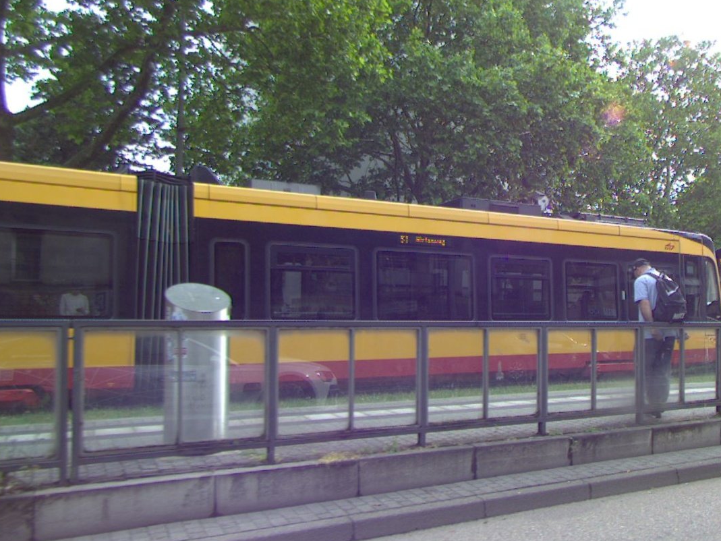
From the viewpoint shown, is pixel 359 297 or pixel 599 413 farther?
pixel 359 297

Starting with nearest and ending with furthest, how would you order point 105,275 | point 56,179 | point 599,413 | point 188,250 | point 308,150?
point 599,413
point 56,179
point 188,250
point 105,275
point 308,150

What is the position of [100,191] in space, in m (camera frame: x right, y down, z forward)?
(-3.54, -1.04, 9.90)

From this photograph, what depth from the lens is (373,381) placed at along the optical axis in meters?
11.5

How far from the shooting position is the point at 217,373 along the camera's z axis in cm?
481

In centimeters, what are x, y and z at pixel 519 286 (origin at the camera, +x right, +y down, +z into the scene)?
(347, 32, 1417)

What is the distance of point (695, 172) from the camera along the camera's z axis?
50395 millimetres

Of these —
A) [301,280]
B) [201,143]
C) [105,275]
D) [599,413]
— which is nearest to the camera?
[599,413]

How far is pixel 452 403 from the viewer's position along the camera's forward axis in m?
6.56

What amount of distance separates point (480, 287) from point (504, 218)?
4.52ft

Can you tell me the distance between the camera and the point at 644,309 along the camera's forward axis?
637cm

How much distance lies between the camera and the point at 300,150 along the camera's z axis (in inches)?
1105

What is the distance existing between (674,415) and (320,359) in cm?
609

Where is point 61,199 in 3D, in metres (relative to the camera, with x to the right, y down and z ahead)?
(-3.98, -0.90, 9.75)

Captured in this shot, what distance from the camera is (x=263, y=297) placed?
10623 mm

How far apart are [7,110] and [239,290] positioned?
10.2 metres

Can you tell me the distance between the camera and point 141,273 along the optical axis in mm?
10089

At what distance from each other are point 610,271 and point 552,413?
333 inches

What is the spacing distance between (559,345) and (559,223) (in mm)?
2369

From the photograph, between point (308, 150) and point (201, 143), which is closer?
point (308, 150)

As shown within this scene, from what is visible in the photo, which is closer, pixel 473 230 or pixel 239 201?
pixel 239 201

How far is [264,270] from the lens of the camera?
1074 centimetres

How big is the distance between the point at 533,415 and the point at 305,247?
842 cm
